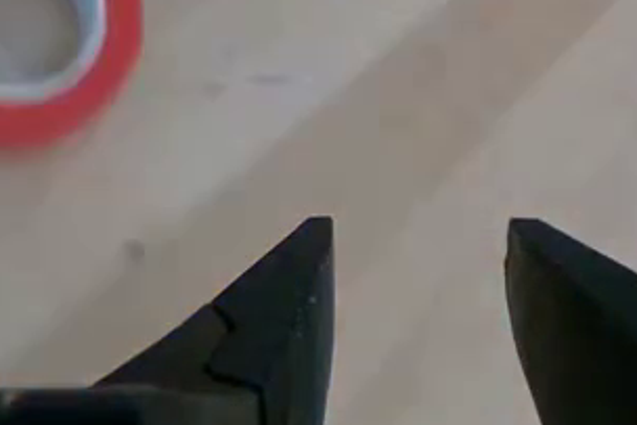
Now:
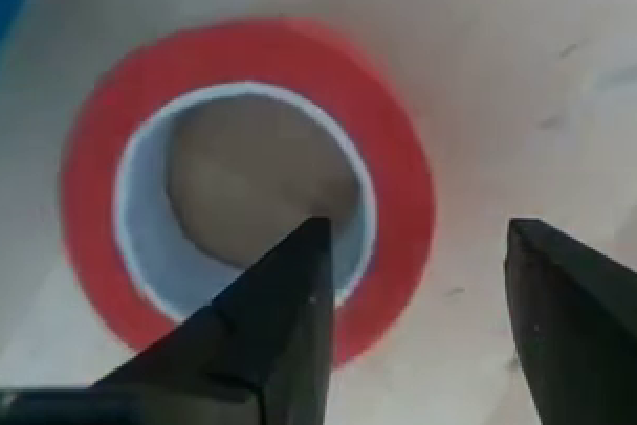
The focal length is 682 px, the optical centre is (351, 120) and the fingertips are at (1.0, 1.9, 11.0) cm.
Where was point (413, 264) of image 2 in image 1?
[102, 99]
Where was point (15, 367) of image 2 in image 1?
out of view
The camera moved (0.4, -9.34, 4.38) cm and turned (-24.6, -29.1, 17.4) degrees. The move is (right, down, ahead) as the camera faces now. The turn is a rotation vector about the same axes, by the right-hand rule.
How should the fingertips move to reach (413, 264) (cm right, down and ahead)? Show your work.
Match in image 1: (102, 99)
Lens distortion: small
With the camera's turn undone = (102, 99) rotated by (24.6, 29.1, -17.4) degrees = (411, -182)
Parallax in y = -182 - 264 = -446 px
Pixels from centre = -182 - 120 = -302 px
Depth = (focal length × move down - pixels from centre × move ahead) / parallax = (682 × (-9.34) - (-302) × 4.38) / (-446) = (-6369.88 - (-1322.76)) / (-446) = -5047.12 / (-446) = 11.3 cm
Right of the camera = (x - centre x) × depth / focal length = (413 - 351) × 11.3 / 682 = 1.0 cm
Down from the camera = (y - centre y) × depth / focal length = (264 - 120) × 11.3 / 682 = 2.4 cm
From the fingertips = (right, down, depth) - fingertips = (1.0, 2.4, 11.3) - (1.0, 1.9, 11.0) = (0.0, 0.5, 0.3) cm
Between the fingers? yes
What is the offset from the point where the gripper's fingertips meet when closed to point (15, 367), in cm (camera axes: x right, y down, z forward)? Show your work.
Match in image 1: out of view, so can't triangulate
Depth ≈ 13.9 cm
Right of the camera = (x - centre x) × depth / focal length = (15 - 351) × 13.9 / 682 = -6.8 cm
Down from the camera = (y - centre y) × depth / focal length = (367 - 120) × 13.9 / 682 = 5.0 cm
From the fingertips = (right, down, depth) - fingertips = (-6.8, 5.0, 13.9) - (1.0, 1.9, 11.0) = (-7.8, 3.1, 2.9) cm
Between the fingers? no
